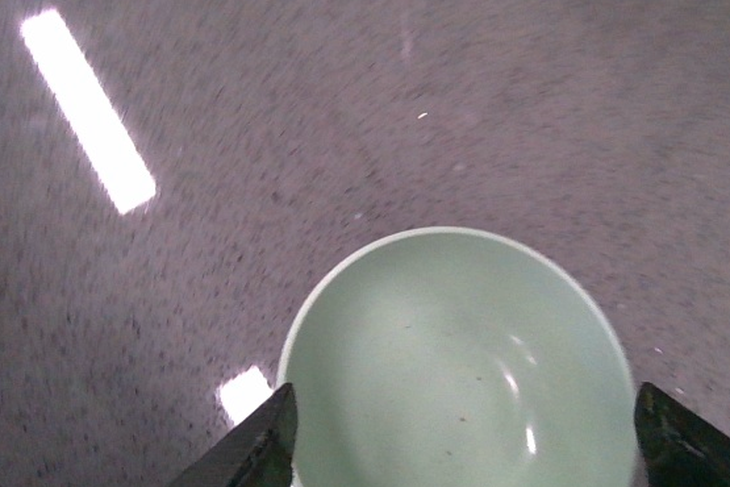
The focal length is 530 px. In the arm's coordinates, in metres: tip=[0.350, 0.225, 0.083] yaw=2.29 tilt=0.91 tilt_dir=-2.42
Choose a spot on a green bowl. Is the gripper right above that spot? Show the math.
Green bowl: at (459, 404)
Spot straight below the gripper: (427, 450)
Offset right in the picture: about 0.014 m
Offset up in the picture: about 0.021 m
Picture right, in the arm's axes = (cos(yaw), sin(yaw)) = (cos(2.29), sin(2.29)) = (-0.659, 0.752)
Picture up, in the arm's axes = (-sin(yaw), cos(yaw)) = (-0.752, -0.659)
Move = offset right * picture right + offset up * picture up = 0.014 * (-0.659, 0.752) + 0.021 * (-0.752, -0.659) = (-0.025, -0.003) m
New position = tip + move = (0.350, 0.225) + (-0.025, -0.003) = (0.325, 0.222) m
Distance to move = sqrt((-0.025)^2 + (-0.003)^2) = 0.025 m
Lined up (within 0.02 m)? 0.025 >= 0.02, so no
